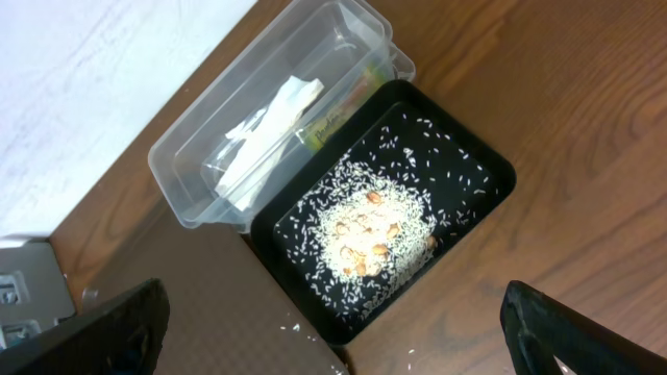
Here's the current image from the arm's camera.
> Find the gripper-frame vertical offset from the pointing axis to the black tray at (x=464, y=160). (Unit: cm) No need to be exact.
6 down
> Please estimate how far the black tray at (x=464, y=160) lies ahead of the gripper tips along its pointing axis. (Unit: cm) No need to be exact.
29
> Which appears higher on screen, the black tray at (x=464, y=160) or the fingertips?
the black tray at (x=464, y=160)
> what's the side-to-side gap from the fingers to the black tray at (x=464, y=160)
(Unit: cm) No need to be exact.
15 to the right
